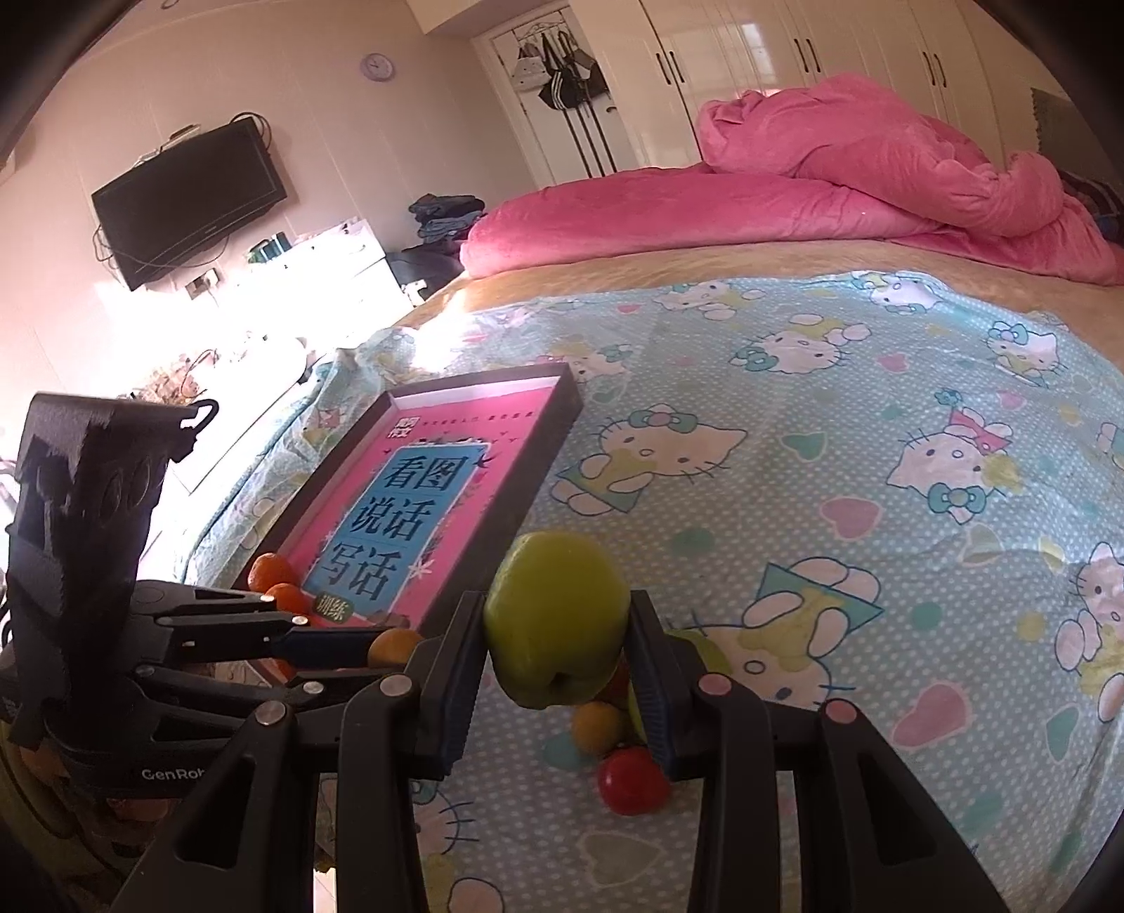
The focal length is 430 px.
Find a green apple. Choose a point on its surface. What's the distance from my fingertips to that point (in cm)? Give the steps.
Where the fingertips would meet: at (560, 610), depth ≈ 12.9 cm
Green apple: at (556, 609), depth ≈ 10.0 cm
Ahead = object depth − fingertip depth = 10.0 − 12.9 = -2.9 cm
Right of the fingertips ≈ -0.1 cm
Down from the fingertips ≈ -0.9 cm
Straight-line distance = √(ahead² + right² + down²) = √((-2.9)² + (-0.1)² + (-0.9)²) = 3.0 cm
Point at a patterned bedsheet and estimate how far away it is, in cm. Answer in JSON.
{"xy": [864, 483], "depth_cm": 20.2}
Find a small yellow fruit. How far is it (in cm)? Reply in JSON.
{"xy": [598, 724], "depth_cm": 15.9}
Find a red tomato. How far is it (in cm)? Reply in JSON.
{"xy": [634, 784], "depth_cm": 13.4}
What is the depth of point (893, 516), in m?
0.181
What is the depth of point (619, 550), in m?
0.234
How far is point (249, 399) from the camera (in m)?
1.093
